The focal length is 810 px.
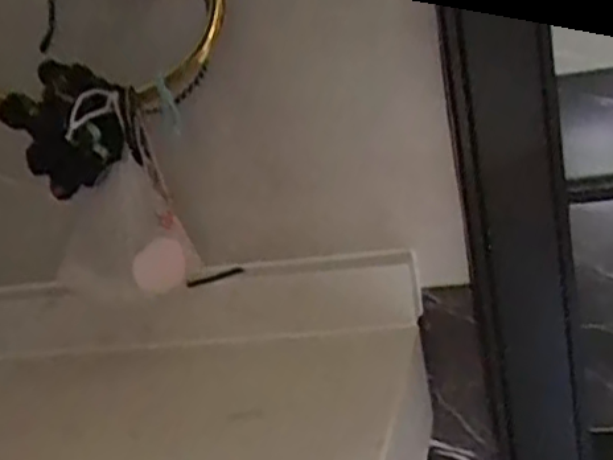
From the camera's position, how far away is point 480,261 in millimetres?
622

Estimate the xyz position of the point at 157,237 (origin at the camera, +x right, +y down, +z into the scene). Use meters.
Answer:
(-0.109, 0.005, 0.595)

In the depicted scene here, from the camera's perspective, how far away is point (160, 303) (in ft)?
2.09

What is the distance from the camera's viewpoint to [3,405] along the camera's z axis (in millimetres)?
638

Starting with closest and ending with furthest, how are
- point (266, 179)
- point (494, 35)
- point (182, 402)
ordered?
1. point (494, 35)
2. point (182, 402)
3. point (266, 179)

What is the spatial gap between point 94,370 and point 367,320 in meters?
0.23

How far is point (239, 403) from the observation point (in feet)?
1.75

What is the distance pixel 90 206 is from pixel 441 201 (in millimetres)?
266

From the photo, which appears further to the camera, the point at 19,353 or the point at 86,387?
the point at 19,353

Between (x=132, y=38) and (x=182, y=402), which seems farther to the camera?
(x=132, y=38)

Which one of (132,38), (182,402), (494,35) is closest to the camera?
(494,35)

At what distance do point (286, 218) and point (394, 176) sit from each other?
0.11m

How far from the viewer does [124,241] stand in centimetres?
58.2

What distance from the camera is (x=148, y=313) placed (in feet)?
2.13

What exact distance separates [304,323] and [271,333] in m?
0.03

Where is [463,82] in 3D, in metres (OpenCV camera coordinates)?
(0.111, -0.105, 0.569)

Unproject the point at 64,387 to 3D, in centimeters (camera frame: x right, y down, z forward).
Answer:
(-19.1, 12.4, 64.3)

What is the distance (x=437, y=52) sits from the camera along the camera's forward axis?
583 millimetres

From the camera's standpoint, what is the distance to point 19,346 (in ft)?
2.31

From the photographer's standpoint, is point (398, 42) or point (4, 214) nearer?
point (398, 42)

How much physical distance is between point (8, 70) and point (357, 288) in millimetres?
324

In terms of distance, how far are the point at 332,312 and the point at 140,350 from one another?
164 millimetres

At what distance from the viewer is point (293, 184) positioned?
678 millimetres
